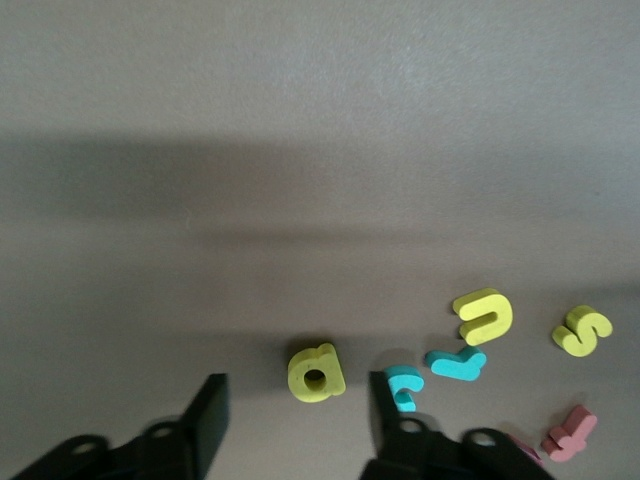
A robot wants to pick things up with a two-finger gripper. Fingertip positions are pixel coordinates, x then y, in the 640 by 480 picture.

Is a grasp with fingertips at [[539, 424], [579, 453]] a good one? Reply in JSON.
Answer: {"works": true}

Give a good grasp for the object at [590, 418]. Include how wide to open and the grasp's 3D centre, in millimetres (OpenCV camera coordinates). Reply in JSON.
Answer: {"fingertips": [[537, 410], [594, 454]], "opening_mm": 54, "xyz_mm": [135, 105, 213]}

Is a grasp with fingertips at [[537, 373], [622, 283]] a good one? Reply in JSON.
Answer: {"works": true}

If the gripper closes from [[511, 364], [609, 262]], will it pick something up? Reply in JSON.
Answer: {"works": false, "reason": "slips"}

